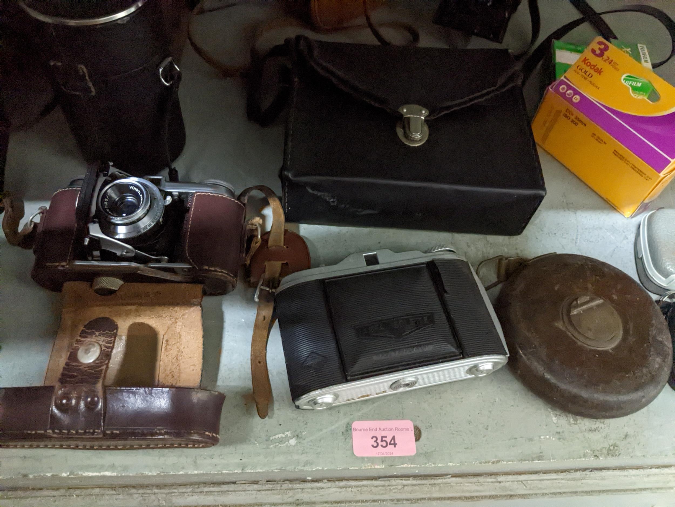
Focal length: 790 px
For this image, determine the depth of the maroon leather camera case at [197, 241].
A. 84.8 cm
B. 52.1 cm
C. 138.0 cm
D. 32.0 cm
B.
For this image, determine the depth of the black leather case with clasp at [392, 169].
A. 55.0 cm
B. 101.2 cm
A.
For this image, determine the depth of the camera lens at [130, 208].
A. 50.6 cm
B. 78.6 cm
A.
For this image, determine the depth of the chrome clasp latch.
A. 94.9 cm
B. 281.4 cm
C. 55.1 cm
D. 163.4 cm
C.
